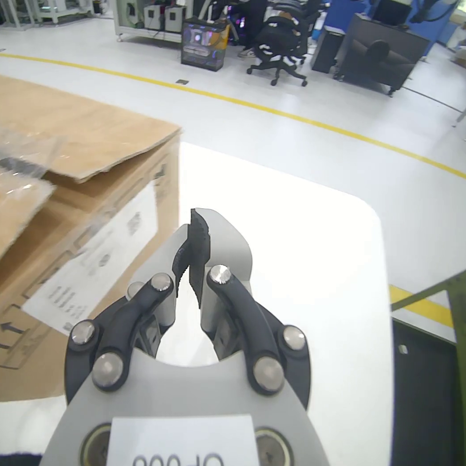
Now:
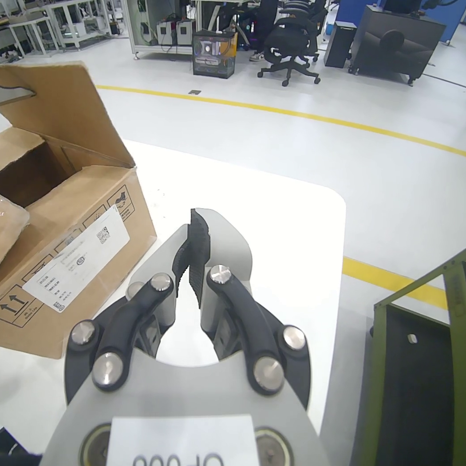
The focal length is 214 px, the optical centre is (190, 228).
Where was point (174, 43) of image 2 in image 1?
[162, 28]
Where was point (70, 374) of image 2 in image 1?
on the gripper
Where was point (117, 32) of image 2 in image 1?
[100, 12]
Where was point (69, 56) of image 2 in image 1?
[45, 31]
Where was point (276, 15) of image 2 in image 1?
[265, 13]
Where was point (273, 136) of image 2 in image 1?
[262, 134]
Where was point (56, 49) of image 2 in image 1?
[31, 23]
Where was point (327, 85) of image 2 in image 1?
[313, 89]
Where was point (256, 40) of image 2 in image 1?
[245, 36]
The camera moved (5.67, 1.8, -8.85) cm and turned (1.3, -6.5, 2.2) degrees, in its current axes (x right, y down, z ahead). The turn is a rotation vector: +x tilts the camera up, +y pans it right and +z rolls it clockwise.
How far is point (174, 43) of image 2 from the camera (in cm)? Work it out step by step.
In image 1: (162, 28)
Lens distortion: too large to triangulate
Depth ≈ 277.9 cm
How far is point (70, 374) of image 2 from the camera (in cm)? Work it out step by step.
In image 1: it moves with the camera, so can't triangulate
Depth ≈ 6.1 cm
